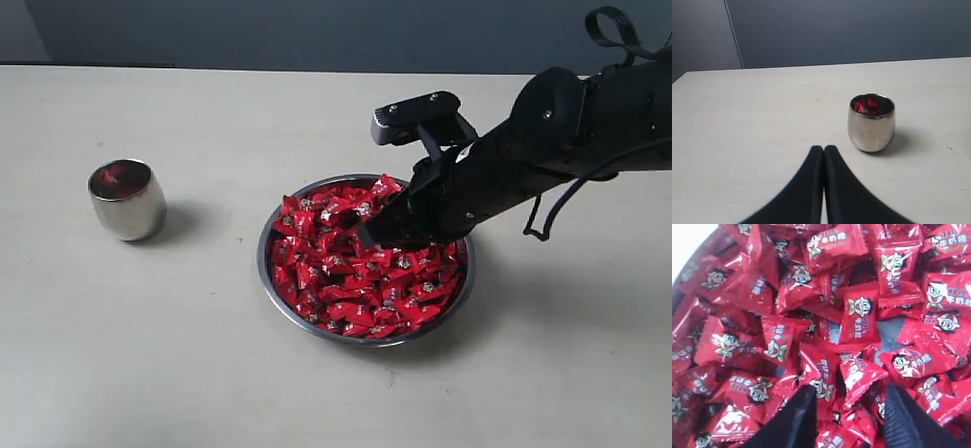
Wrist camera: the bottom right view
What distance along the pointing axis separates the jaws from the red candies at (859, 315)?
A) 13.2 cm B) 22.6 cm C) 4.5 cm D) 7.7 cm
D
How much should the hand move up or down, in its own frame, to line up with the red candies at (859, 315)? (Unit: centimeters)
1.3 cm up
